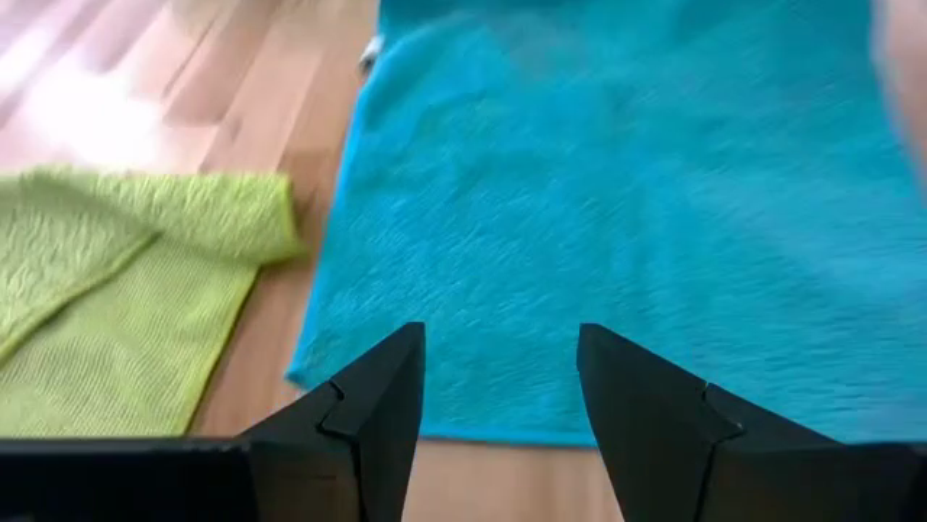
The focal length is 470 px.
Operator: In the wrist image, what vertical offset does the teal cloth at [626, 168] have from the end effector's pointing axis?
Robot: Up 0.8 inches.
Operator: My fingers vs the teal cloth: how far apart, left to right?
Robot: Right 2.8 inches.
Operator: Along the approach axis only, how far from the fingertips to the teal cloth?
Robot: 5.8 inches.
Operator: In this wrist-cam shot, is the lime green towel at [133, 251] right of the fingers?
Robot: No.
